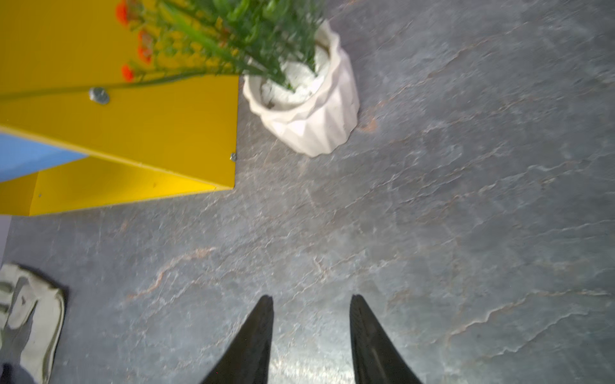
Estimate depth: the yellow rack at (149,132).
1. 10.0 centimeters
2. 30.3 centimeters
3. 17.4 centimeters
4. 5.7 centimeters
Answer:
3
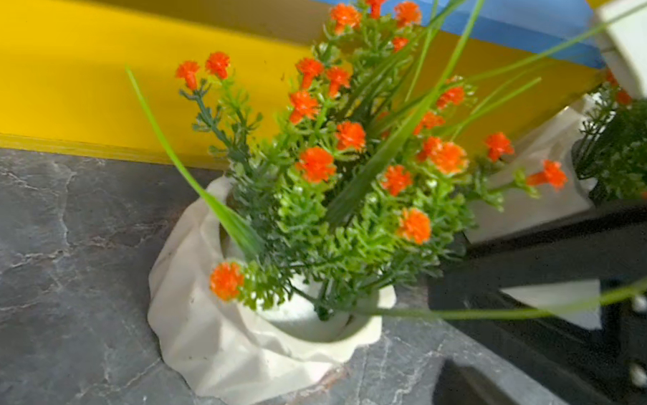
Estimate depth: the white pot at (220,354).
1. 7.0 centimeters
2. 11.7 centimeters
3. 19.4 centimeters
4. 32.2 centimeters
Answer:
3
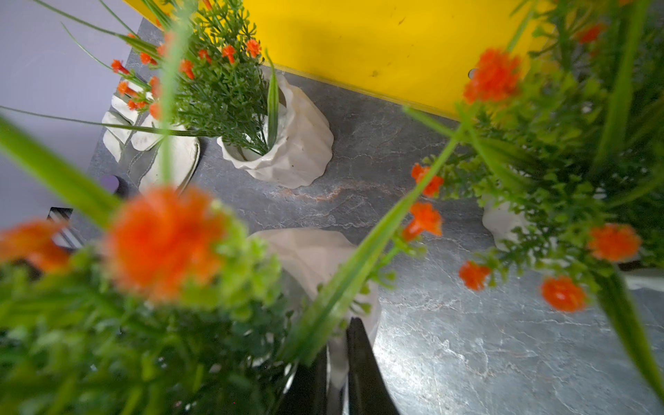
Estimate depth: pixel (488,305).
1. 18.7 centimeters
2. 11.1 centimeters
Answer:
1
